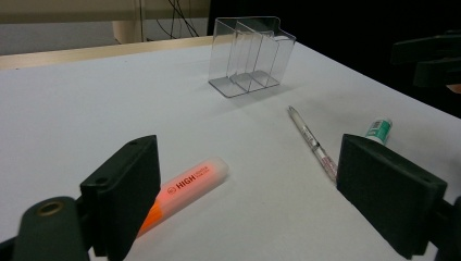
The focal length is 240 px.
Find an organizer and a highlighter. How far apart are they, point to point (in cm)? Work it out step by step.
Organizer: at (251, 49), depth ≈ 34.4 cm
Highlighter: at (200, 178), depth ≈ 22.7 cm
Gap across the image ≈ 17.5 cm
Depth gap = 34.4 - 22.7 = 11.7 cm
Total distance = sqrt(gap across the image^2 + depth gap^2) = sqrt(17.5^2 + 11.7^2) = 21.1 cm
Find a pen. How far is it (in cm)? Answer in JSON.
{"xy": [327, 162], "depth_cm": 28.9}
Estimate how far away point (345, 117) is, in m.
0.387
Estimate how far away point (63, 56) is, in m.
0.425
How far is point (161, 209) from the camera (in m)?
0.198
